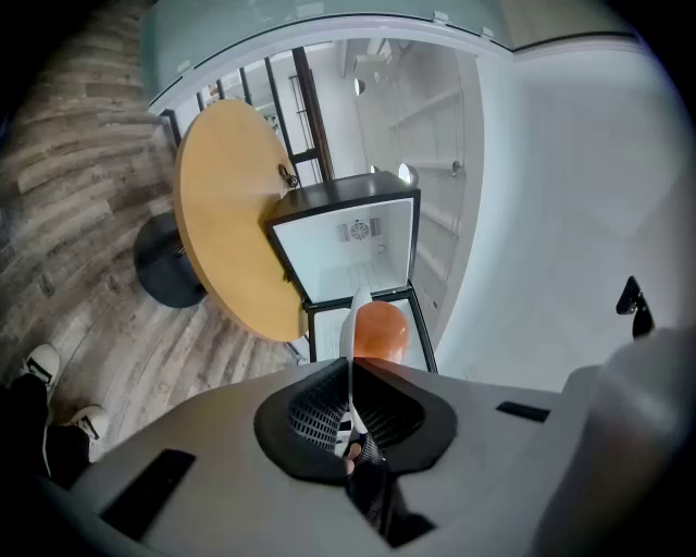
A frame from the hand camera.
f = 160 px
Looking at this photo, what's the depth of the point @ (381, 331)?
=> 12.1 centimetres
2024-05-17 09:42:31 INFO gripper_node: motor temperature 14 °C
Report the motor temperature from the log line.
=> 14 °C
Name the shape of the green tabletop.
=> The tabletop is round, but it's yellowish-tan, not green.
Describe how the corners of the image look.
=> Dark, with heavy vignetting.
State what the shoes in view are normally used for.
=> Protecting the feet while walking.
